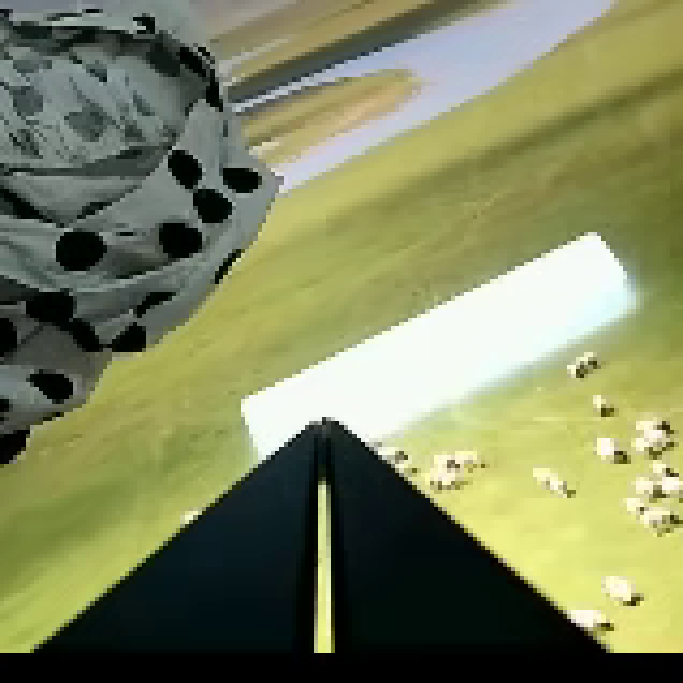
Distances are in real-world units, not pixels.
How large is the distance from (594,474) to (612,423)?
3.4 centimetres

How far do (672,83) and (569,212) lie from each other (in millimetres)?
128

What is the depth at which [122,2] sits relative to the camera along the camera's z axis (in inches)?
30.38

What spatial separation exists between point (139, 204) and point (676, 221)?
338 millimetres

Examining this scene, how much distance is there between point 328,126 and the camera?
711 mm

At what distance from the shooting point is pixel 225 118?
2.263 feet

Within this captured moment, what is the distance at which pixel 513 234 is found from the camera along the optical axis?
0.67 m

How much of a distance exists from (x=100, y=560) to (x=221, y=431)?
101 millimetres

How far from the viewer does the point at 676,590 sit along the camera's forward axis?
0.55 metres

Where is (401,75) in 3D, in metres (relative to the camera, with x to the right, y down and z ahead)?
(0.043, -0.189, 0.727)

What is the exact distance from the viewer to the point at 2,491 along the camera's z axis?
607 millimetres

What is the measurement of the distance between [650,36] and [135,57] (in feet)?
1.19

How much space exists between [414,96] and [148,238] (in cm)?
22.4

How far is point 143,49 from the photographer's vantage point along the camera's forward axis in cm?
72.0

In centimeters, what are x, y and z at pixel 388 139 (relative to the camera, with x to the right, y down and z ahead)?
(3.2, -13.8, 70.3)

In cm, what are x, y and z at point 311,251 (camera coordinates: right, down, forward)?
(-2.0, -5.9, 66.9)

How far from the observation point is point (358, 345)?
2.091 ft

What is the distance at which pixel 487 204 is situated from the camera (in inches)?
26.65
